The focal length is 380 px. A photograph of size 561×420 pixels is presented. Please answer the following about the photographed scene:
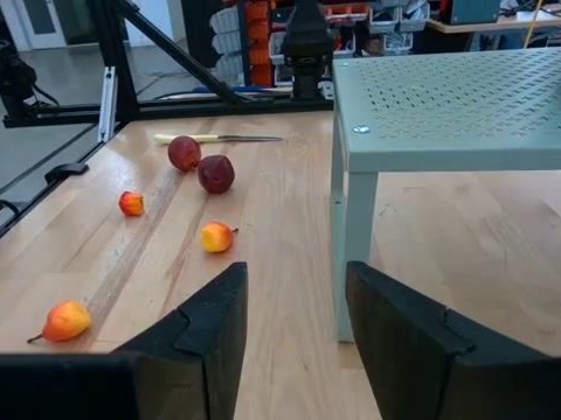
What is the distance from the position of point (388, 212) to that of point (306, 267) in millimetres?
128

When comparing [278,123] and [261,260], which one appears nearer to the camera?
[261,260]

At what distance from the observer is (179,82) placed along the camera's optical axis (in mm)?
3312

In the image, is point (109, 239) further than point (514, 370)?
Yes

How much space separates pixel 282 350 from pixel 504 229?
0.856 ft

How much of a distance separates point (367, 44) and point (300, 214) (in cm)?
208.2

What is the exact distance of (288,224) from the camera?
0.41 m

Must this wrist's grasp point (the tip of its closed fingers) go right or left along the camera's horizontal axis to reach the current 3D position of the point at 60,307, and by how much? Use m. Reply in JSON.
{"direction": "left", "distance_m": 0.174}

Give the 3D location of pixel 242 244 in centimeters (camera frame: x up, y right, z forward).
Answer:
(-3.5, -3.9, 38.6)

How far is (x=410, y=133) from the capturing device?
210 millimetres

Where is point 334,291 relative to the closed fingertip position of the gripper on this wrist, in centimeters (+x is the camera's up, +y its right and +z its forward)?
(-4.9, 4.1, 21.5)

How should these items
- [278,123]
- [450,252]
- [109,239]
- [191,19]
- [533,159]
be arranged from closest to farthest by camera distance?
[533,159] < [450,252] < [109,239] < [278,123] < [191,19]

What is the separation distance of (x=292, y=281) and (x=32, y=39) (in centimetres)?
580.3

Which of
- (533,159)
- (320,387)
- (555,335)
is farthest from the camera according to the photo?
(555,335)

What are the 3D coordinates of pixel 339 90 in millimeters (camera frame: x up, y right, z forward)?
(90, 44, 290)

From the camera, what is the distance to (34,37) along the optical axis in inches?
182.65

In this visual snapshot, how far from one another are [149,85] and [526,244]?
3.34 meters

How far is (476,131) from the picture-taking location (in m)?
0.21

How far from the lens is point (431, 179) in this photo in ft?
1.58

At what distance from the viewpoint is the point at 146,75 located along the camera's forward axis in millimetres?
3676

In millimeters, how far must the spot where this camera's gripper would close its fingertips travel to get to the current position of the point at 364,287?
23

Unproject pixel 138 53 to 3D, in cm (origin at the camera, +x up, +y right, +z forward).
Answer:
(188.1, -170.0, 446.8)

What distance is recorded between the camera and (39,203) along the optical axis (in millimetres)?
482

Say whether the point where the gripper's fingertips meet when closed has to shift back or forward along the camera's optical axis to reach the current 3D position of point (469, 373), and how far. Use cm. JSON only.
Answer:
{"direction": "back", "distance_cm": 5.4}

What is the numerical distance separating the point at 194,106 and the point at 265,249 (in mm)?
464

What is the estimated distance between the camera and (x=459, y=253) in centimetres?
35.9
